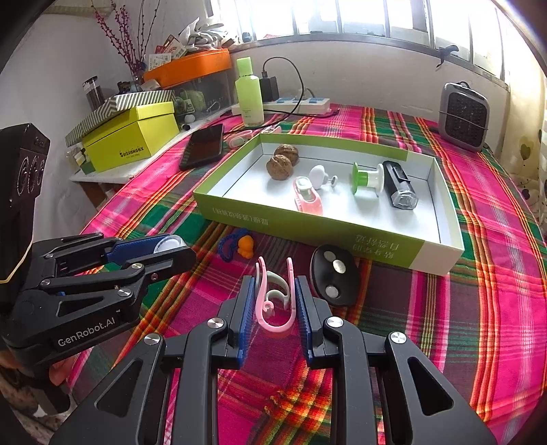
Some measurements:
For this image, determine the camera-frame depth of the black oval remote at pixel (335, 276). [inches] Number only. 5.3
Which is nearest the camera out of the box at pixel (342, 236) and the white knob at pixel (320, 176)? box
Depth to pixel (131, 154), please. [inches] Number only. 16.1
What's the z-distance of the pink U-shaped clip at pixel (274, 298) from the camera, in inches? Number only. 4.7
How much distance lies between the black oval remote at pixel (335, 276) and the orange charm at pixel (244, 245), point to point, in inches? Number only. 3.0
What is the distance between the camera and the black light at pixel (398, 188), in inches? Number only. 7.1
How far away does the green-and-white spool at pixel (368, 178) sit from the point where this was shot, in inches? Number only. 7.6
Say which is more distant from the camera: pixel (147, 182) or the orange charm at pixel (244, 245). pixel (147, 182)
